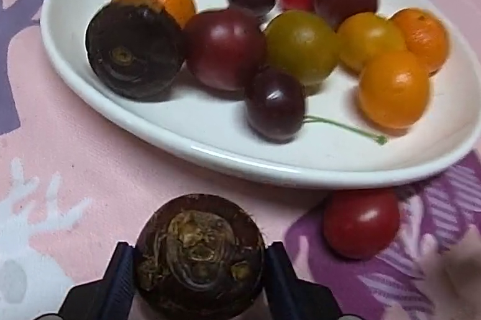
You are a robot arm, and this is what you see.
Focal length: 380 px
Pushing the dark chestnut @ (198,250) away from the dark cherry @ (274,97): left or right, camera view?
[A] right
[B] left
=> B
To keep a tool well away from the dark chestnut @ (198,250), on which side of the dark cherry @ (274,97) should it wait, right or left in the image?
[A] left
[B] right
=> B
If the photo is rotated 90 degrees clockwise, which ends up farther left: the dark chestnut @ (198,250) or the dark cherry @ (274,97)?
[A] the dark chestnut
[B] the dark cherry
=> A
